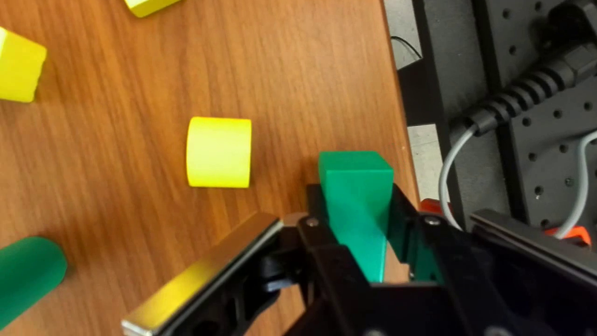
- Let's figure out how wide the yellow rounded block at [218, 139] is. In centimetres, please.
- 3.2 centimetres
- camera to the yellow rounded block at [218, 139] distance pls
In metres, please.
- 0.174 metres
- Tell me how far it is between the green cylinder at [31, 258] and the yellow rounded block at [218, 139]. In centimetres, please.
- 11.1 centimetres
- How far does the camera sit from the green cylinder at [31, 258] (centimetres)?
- 17.2 centimetres
